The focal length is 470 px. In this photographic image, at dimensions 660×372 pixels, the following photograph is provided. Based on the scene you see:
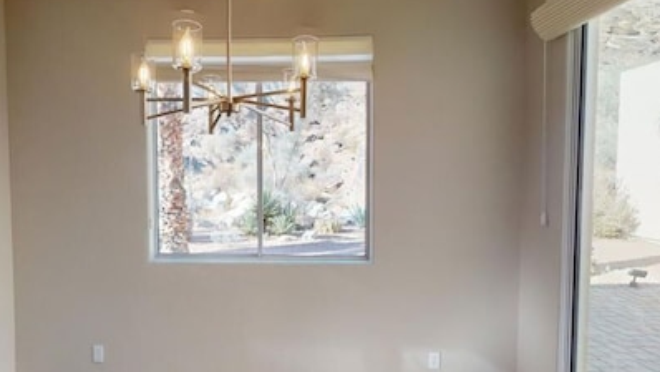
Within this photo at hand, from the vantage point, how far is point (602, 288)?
2.61m

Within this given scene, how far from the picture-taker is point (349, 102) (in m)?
3.27

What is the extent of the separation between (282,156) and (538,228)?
65.5 inches

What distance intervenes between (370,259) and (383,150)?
0.74m

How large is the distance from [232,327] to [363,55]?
202 cm

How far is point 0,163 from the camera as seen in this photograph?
2.89 m

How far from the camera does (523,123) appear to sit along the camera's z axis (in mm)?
3250

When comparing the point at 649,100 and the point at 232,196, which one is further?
the point at 232,196

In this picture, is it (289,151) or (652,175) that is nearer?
(652,175)

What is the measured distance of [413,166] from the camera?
3.21 m

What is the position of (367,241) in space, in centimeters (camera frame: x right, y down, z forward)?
(24, 38, 329)

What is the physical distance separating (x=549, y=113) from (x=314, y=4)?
1.59 metres

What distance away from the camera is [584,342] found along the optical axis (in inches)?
108

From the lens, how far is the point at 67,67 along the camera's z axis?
3.01 metres

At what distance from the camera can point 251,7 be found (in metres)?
3.10

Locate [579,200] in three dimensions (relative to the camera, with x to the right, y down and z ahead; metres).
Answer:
(1.33, 0.08, 2.75)

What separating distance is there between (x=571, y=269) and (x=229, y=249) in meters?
2.07

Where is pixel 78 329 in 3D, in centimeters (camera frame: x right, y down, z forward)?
(-174, 99, 306)

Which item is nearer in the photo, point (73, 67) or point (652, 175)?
point (652, 175)

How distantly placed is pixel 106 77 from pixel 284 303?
1.94 m

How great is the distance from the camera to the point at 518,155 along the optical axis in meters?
3.26
